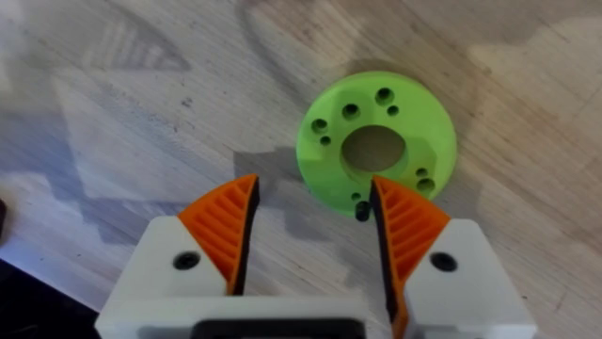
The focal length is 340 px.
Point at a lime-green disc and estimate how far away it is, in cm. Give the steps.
Location: (377, 98)
Edges: (296, 155), (452, 124)
Size in pixels = √((452 - 296)² + (155 - 124)²) = 159 px
Physical size ≈ 8.7 cm
Depth = focal length · physical size / size in pixels = 340 · 8.7 / 159 = 18.6 cm
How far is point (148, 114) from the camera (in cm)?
22.7
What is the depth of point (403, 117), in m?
0.183
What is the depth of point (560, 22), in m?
0.170
